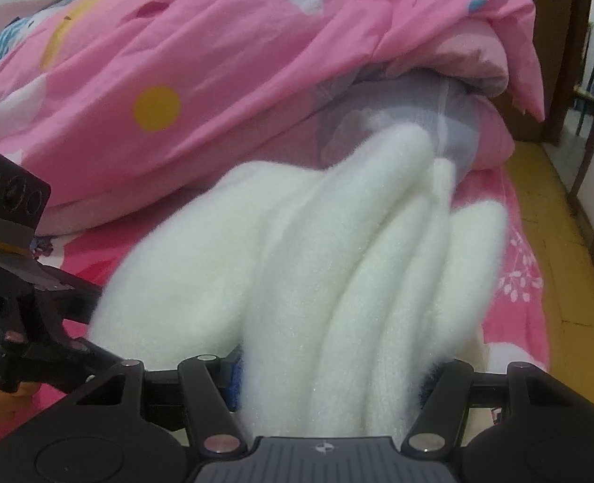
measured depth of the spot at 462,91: 0.414 m.
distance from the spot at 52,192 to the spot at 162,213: 0.156 m.
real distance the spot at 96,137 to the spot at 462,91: 0.462 m.
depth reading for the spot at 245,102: 0.352 m.
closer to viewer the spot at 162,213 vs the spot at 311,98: The spot at 311,98.
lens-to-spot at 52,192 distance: 0.358 m.
